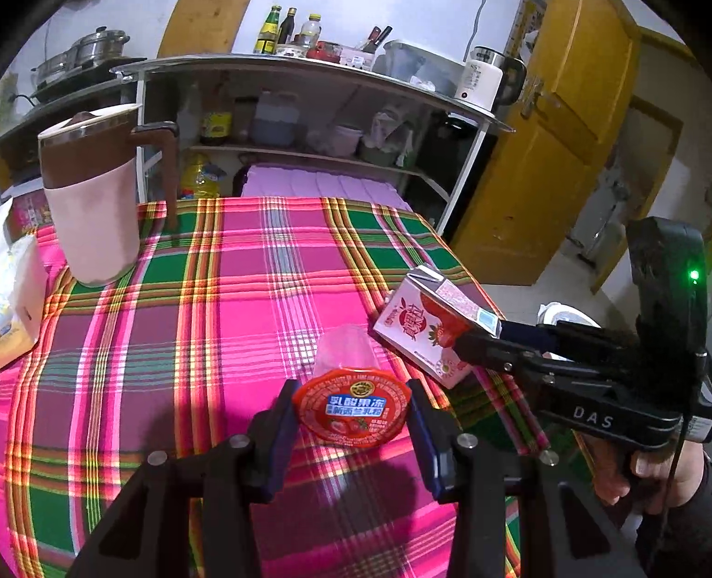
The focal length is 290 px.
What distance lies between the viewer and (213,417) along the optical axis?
130 millimetres

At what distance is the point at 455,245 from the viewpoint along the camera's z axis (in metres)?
1.103

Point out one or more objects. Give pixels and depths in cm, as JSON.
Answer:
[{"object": "red-lidded jelly cup", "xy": [352, 408], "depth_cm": 10.0}, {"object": "plaid tablecloth", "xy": [247, 285], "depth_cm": 21.1}]

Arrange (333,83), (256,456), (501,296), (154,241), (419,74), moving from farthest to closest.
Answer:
1. (501,296)
2. (333,83)
3. (419,74)
4. (154,241)
5. (256,456)

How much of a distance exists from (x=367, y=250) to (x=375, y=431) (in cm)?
21.1

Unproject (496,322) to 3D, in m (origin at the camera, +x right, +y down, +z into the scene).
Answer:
(0.094, 0.021, 0.173)

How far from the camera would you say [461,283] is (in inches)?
11.50

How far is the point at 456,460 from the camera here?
0.223ft

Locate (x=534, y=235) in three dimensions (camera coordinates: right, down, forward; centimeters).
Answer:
(88.7, -28.3, 120.7)

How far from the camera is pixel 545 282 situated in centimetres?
165.6

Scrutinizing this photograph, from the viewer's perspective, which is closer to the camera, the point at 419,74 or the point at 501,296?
the point at 419,74

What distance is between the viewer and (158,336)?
153 mm

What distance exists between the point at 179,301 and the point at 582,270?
328.0cm

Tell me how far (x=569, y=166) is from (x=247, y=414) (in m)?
1.474

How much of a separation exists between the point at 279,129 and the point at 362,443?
104.6 cm

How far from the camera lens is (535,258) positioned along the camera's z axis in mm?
1346

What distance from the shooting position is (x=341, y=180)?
3.219 ft

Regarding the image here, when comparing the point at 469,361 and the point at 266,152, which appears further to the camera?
the point at 266,152
